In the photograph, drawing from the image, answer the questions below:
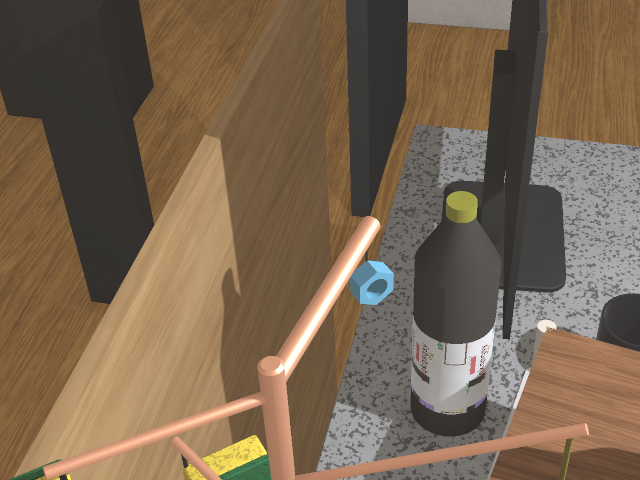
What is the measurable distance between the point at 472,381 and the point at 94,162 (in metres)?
1.333

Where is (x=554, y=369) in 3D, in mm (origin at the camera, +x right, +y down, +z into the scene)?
(234, 129, 982)

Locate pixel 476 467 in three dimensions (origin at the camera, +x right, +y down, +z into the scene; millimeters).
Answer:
(174, 252, 1091)

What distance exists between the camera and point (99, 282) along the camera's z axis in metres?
2.438

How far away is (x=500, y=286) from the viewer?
1.295 meters

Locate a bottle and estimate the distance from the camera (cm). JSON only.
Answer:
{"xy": [454, 321], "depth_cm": 100.0}

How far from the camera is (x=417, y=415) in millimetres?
1132

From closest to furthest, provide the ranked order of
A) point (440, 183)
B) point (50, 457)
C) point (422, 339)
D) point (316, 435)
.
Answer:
1. point (50, 457)
2. point (422, 339)
3. point (440, 183)
4. point (316, 435)

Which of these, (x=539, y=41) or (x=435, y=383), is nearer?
(x=539, y=41)

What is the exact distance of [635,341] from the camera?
1.168 m

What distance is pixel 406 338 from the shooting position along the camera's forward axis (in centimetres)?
124.1

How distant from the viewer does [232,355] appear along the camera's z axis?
50.19 inches

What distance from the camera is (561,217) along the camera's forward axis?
1389 mm

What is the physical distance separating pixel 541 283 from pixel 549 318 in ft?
0.181

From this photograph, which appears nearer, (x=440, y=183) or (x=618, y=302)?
(x=618, y=302)

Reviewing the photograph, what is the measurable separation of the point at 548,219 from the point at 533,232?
0.121 ft

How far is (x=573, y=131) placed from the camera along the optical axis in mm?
2967

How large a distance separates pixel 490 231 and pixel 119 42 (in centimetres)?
189.9
